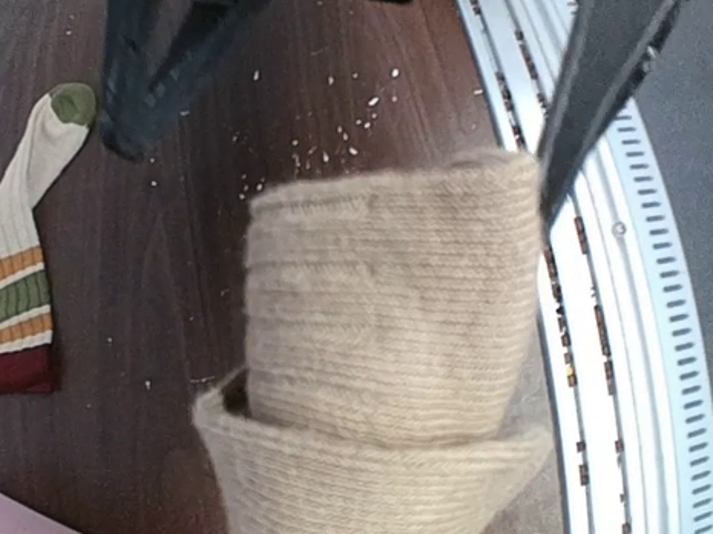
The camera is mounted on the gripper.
Question: If this scene were split into depth-ordered layers for compositing, would the layer for the striped sock at (0, 252) sit above the layer for the tan ribbed sock at (365, 462)?
Answer: no

Question: To close the horizontal gap between the striped sock at (0, 252) and the gripper by moving only the striped sock at (0, 252), should it be shifted left or right?
Answer: right

Question: After rotating the frame by 180°, which direction from the tan ribbed sock at (365, 462), left or right, would you look to find the striped sock at (0, 252)?
Answer: right

